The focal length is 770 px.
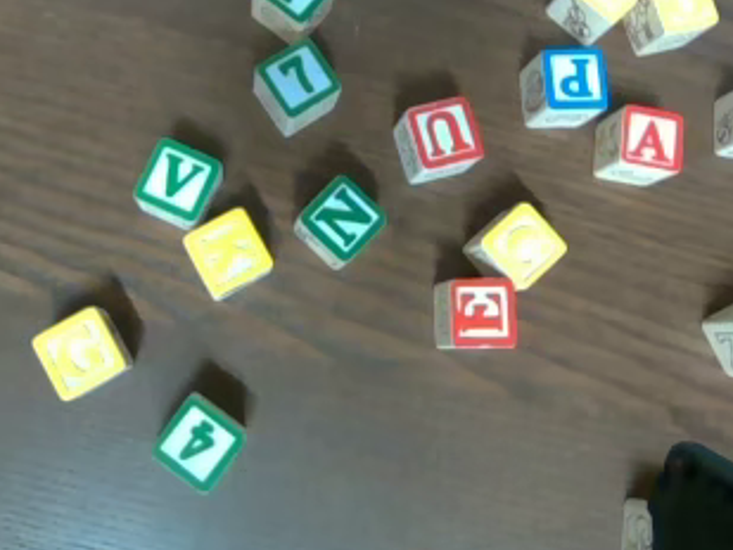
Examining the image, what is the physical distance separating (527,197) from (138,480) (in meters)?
0.23

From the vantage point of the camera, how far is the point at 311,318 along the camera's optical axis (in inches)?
14.35

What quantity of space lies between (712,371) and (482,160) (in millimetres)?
152

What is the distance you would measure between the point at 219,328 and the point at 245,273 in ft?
0.13

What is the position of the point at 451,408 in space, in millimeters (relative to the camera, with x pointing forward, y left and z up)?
(372, -39, -62)

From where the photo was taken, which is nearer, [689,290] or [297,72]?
[297,72]

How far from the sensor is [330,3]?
1.214ft

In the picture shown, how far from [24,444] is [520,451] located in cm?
22.7

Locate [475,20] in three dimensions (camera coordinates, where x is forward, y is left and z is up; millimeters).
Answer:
(394, -55, 131)

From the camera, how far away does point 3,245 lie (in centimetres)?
34.3

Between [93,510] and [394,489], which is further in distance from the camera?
[394,489]

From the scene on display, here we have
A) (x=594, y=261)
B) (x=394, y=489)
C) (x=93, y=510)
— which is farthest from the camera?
(x=594, y=261)

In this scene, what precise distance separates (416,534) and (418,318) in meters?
0.10

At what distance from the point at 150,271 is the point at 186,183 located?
0.164 feet

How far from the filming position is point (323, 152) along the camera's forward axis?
0.37m

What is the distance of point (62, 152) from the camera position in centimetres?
35.2

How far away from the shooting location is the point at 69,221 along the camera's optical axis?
34.9 centimetres

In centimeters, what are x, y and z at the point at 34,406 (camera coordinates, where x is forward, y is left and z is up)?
(33.9, 15.0, -5.9)

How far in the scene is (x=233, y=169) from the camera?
0.36m

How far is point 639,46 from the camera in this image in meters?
0.40

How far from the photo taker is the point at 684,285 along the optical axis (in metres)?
0.40

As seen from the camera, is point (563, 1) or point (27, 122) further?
point (563, 1)

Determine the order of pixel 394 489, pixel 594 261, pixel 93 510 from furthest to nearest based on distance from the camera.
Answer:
pixel 594 261 → pixel 394 489 → pixel 93 510
